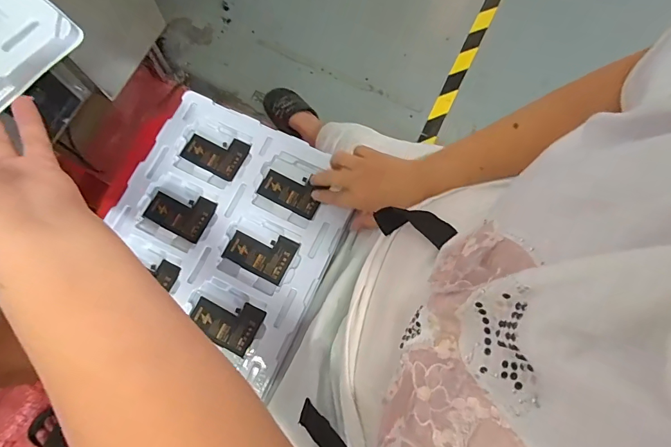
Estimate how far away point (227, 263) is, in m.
0.492
